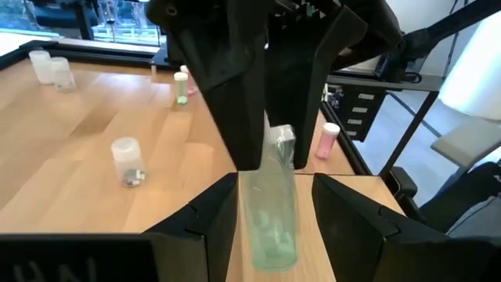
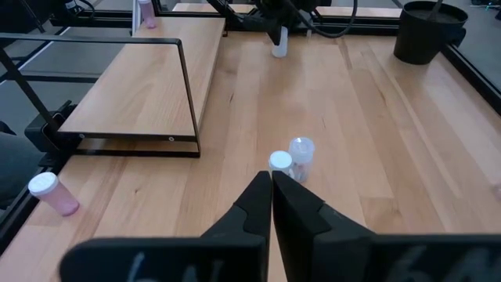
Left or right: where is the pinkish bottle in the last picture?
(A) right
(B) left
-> (B) left
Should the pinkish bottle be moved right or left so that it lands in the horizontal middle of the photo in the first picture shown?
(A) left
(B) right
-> (A) left
